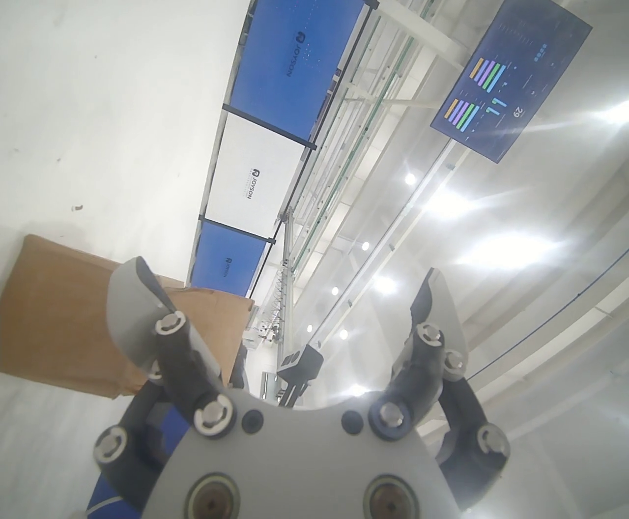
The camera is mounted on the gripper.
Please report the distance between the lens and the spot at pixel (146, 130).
8.8 inches
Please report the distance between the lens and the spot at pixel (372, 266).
214.8 inches
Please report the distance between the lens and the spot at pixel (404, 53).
137.5 inches
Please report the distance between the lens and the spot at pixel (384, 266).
207.9 inches
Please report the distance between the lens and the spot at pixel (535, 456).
119.8 inches
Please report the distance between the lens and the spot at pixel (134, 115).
7.7 inches
